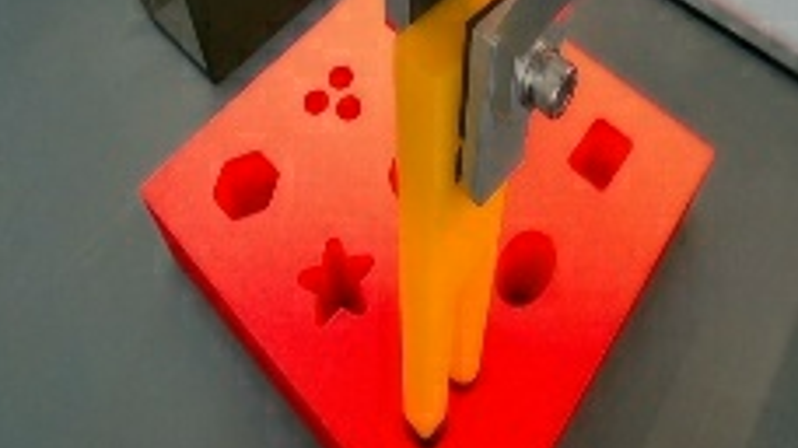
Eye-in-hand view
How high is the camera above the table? 283 mm
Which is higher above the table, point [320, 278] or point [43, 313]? Point [320, 278]
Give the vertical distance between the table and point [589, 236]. 49 mm
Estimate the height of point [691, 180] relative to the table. 48 mm
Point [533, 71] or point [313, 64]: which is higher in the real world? Point [533, 71]
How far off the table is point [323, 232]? 49 mm
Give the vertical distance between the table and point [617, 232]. 48 mm
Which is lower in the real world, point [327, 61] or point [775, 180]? Point [775, 180]
